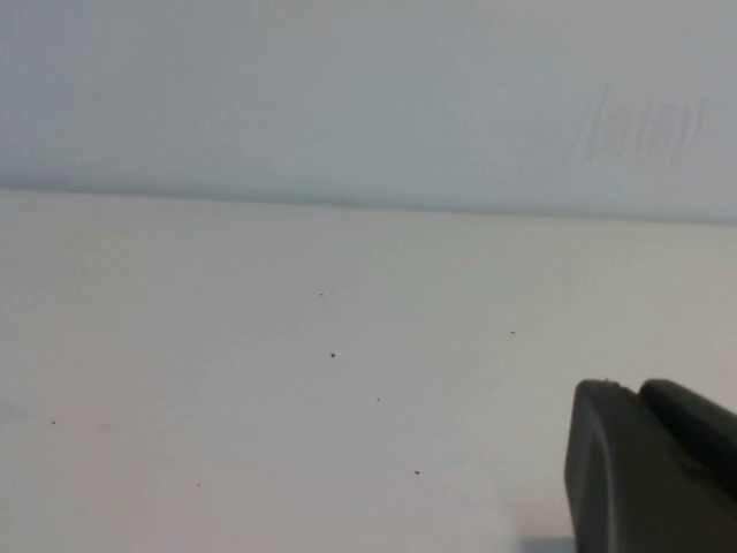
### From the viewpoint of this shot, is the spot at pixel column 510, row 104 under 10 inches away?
no

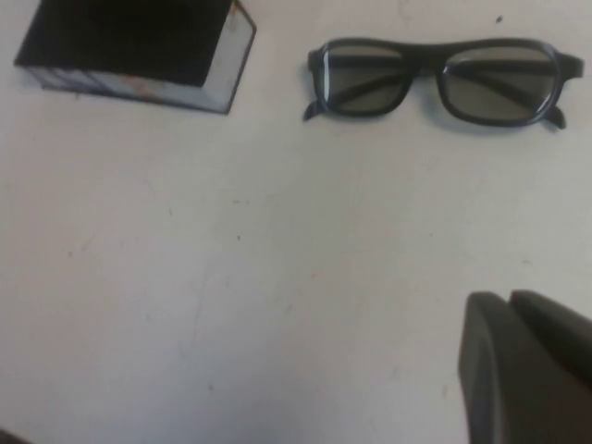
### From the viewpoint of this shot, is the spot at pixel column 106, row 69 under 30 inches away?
yes

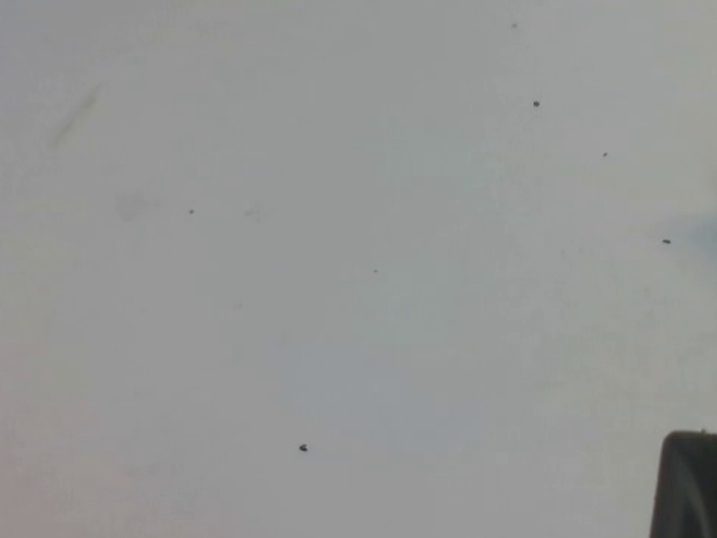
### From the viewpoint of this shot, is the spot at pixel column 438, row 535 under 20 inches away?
yes

